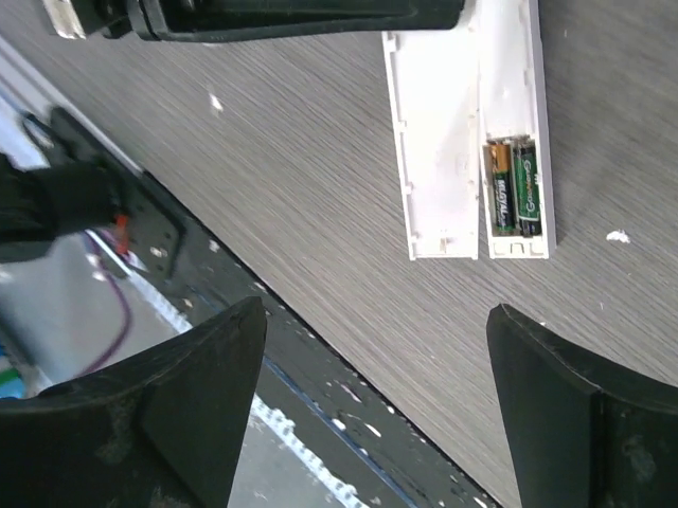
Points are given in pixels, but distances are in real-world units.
Distance (pixel column 290, row 29, pixel column 533, row 64): 11.7 cm.
viewer distance to pixel column 162, row 231: 41.7 cm.
pixel column 567, row 19 depth (from camera): 19.4 cm.
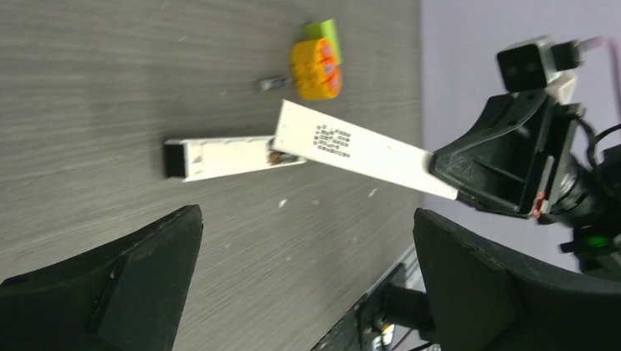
Distance (pixel column 341, row 133, pixel column 274, row 241): 19.4 cm.
viewer distance to pixel column 232, row 144: 28.2 cm.
pixel column 274, row 241 depth (from camera): 37.4 cm.
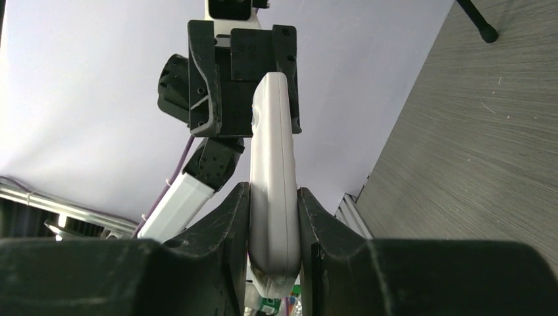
Distance (pixel column 526, row 99, pixel column 439, row 70): 22.9 cm.
viewer distance to pixel column 526, row 99: 34.8 cm.
pixel column 226, row 130 depth (from camera): 25.2 cm.
